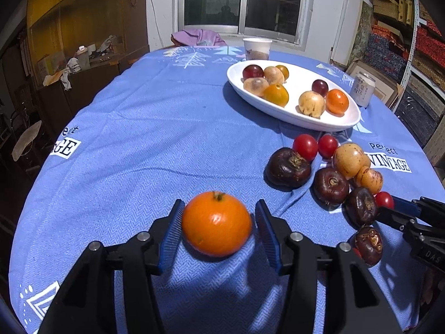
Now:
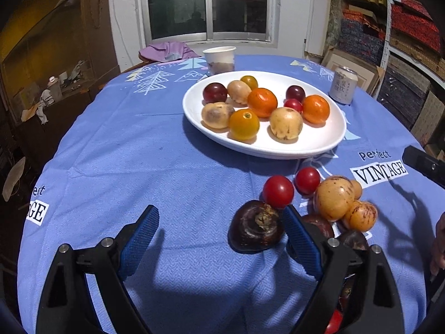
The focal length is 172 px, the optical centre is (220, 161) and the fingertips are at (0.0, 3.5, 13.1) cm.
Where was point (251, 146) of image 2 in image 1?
[285, 109]
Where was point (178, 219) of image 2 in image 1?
[221, 156]
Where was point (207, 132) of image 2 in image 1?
[248, 96]
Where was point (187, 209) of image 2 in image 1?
[229, 150]
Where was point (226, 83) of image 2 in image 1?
[263, 67]
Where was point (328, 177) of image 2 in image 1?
[344, 143]
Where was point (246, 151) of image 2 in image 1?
[279, 115]
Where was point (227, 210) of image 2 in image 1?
[263, 155]
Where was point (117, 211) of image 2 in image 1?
[161, 146]
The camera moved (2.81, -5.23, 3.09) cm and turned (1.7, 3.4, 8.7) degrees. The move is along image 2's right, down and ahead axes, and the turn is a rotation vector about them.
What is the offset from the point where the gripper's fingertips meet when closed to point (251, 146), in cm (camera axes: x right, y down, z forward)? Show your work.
Match in image 1: (285, 109)
Lens distortion: too large to triangulate
Estimated depth ≈ 16.3 cm
Right of the camera ≈ 3.1 cm
Down from the camera ≈ -1.5 cm
From the fingertips = (right, down, depth) - fingertips = (3.1, -1.5, 16.3) - (0.0, 3.5, 13.1) = (3.1, -5.0, 3.2) cm
Between the fingers? no
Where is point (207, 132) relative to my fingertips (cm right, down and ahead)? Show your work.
Match in image 1: (248, 96)
Lens distortion: too large to triangulate
Estimated depth ≈ 18.1 cm
Right of the camera = (x - centre x) · depth / focal length = (207 - 220) · 18.1 / 172 = -1.4 cm
Down from the camera = (y - centre y) · depth / focal length = (132 - 161) · 18.1 / 172 = -3.1 cm
From the fingertips = (right, down, depth) - fingertips = (-1.4, -3.1, 18.1) - (0.0, 3.5, 13.1) = (-1.4, -6.6, 5.0) cm
Between the fingers? no
